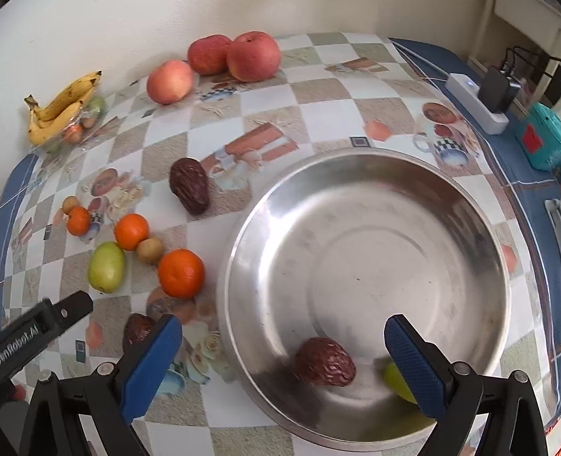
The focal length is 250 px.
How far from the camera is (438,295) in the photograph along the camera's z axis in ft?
0.57

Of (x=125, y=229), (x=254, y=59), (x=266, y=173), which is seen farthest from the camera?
(x=254, y=59)

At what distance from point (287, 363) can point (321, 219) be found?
12.3 centimetres

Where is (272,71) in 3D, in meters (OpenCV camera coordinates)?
(-0.011, -0.224, 0.302)

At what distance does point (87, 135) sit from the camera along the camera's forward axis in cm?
34.3

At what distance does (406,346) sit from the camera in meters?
0.08

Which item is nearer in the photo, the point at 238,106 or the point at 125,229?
the point at 125,229

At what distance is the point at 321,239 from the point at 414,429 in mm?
172

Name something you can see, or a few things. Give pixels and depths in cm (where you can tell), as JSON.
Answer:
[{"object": "green fruit", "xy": [396, 378]}, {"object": "teal box", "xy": [545, 141]}, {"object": "brown wrinkled fruit", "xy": [324, 361], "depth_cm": 14.3}, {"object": "power strip", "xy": [473, 100]}, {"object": "steel bowl", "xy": [367, 179], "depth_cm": 21.4}]

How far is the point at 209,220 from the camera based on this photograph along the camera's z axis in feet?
0.75

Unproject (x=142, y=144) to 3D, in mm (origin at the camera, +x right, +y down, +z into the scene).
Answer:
(-185, -116, 283)

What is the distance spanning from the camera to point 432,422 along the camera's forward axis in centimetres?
10.8

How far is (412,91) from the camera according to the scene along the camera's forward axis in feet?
0.89

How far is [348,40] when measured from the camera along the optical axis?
347 millimetres

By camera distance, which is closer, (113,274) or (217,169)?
(113,274)

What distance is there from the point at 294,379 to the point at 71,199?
1.126 ft

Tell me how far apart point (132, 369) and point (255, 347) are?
0.362ft

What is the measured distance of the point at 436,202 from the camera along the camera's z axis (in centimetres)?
19.6
